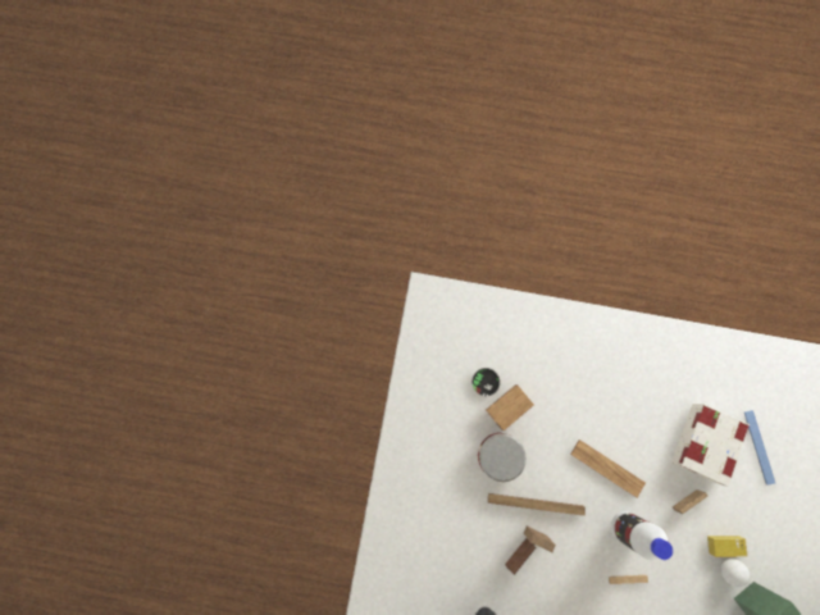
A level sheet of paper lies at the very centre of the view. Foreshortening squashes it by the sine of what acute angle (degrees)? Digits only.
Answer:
80
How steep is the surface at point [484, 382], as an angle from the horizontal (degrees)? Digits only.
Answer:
0
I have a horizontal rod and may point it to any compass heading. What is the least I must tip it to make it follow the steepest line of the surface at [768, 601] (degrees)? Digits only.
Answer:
90
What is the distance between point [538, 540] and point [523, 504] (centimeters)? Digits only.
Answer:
6.9
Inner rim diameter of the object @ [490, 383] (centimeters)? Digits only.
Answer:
4.9
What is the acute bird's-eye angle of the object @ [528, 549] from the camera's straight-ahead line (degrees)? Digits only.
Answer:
43
